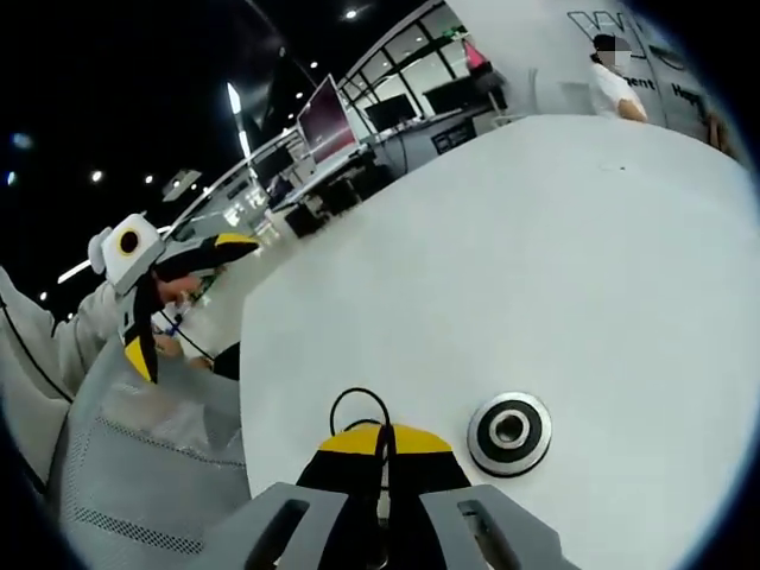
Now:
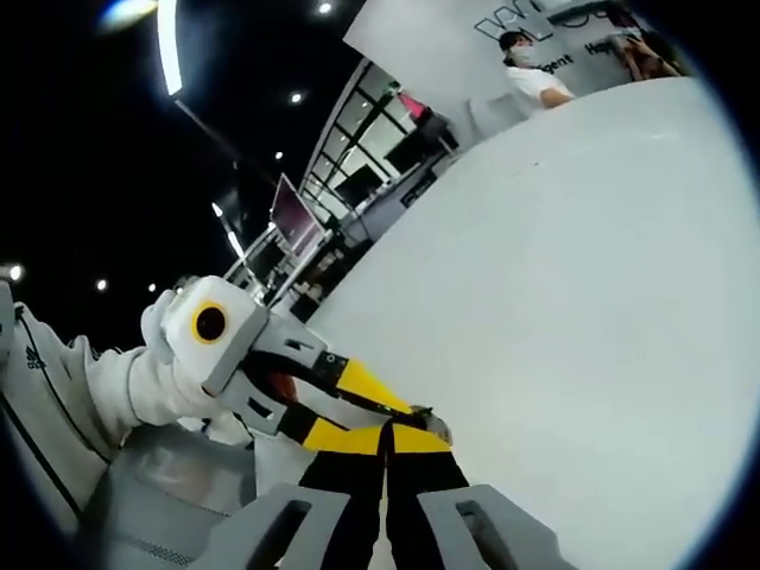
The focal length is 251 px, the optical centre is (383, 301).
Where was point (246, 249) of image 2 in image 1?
[254, 151]
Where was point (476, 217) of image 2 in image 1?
[554, 190]
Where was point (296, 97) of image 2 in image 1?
[351, 14]
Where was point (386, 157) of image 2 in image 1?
[425, 93]
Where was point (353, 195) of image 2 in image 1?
[380, 120]
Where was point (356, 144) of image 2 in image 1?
[398, 72]
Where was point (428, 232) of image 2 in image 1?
[487, 181]
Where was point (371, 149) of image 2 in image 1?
[411, 81]
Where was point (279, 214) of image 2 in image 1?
[310, 116]
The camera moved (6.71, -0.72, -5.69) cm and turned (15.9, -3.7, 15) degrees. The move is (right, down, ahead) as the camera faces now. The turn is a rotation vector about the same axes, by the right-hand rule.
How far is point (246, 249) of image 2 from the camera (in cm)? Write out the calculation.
Match in image 1: (254, 151)
Lens distortion: too large to triangulate
Estimated depth ~ 471.9 cm
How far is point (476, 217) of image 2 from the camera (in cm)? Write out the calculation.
Match in image 1: (554, 190)
Lens distortion: too large to triangulate
Estimated depth ~ 32.3 cm
